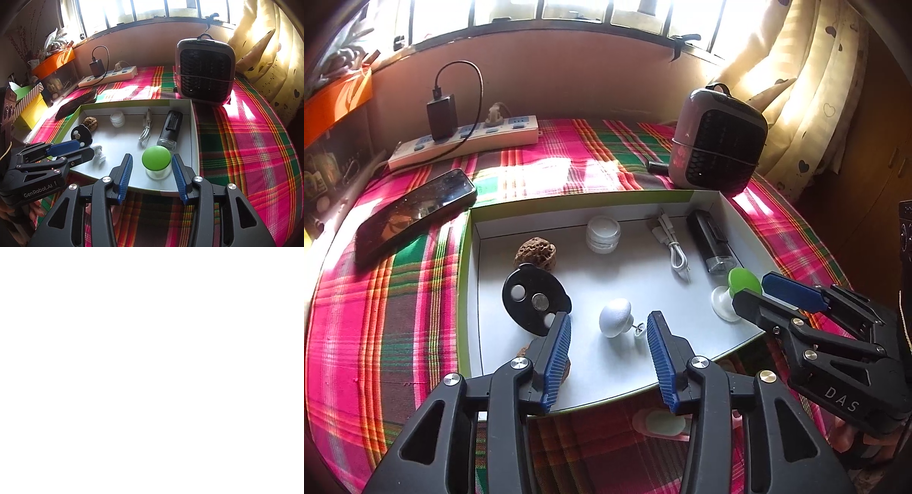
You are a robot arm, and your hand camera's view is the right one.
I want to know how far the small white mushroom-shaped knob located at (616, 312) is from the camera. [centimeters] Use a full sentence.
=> The small white mushroom-shaped knob located at (616, 312) appears at a camera distance of 13.3 cm.
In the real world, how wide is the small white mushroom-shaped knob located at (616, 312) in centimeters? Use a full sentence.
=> In reality, the small white mushroom-shaped knob located at (616, 312) is 2.0 cm wide.
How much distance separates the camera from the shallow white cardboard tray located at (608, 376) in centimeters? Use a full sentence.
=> Measured from the camera, the shallow white cardboard tray located at (608, 376) is 13.0 cm away.
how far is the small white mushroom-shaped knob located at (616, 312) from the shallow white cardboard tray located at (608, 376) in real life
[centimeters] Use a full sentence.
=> The shallow white cardboard tray located at (608, 376) and the small white mushroom-shaped knob located at (616, 312) sit about 4.1 cm from each other.
